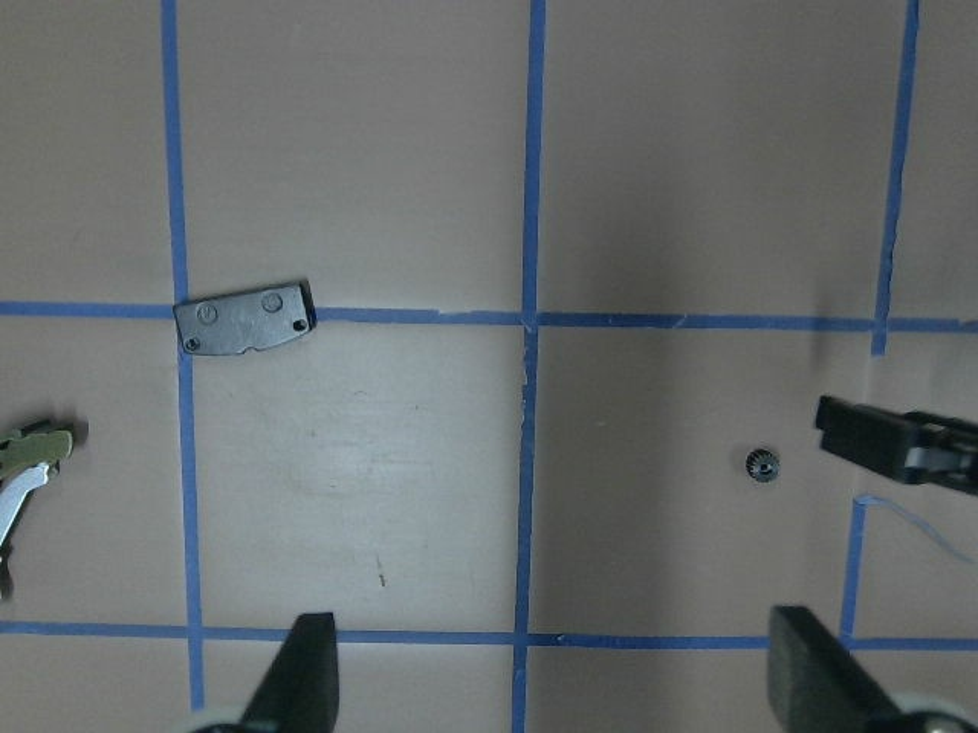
| tool tip to the small dark toothed bearing gear seen at (761, 461) | 38.3 centimeters |
